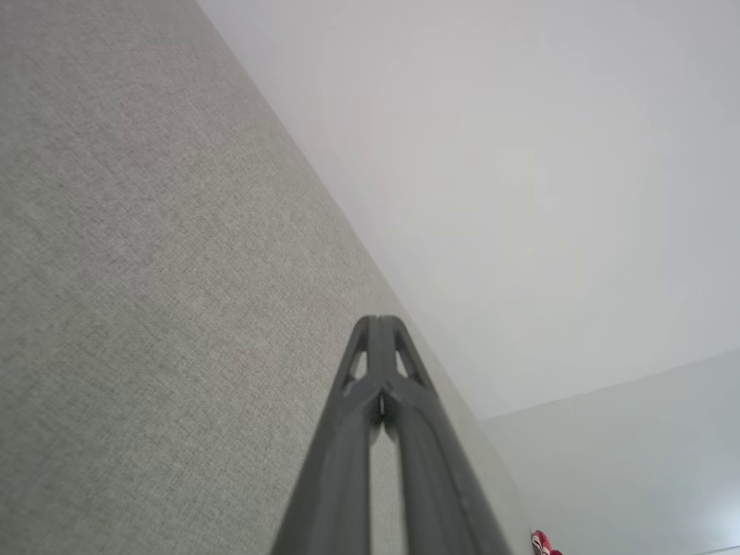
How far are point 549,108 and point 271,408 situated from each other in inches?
18.99

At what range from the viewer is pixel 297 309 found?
265 mm

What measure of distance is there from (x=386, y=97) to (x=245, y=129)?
260 mm

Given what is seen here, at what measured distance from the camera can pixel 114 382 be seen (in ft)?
0.498

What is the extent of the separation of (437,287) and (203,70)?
0.496 metres

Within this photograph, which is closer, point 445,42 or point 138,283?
point 138,283

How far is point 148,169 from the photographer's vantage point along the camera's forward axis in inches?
8.08

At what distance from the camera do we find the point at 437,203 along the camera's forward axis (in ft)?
1.940

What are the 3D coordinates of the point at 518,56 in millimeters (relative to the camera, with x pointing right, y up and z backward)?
(178, 266, -451)

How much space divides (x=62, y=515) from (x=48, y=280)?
0.081 metres

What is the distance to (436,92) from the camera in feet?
1.623

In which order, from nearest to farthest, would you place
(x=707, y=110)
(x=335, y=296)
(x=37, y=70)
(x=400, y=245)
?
(x=37, y=70) < (x=335, y=296) < (x=707, y=110) < (x=400, y=245)

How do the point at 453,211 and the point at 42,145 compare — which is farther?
the point at 453,211

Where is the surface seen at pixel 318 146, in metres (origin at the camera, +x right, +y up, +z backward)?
(-0.078, 0.198, -0.580)

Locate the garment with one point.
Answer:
(547,548)

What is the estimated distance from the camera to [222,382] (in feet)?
0.628

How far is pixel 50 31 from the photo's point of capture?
191 millimetres

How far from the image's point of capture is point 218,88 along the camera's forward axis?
30.8 cm
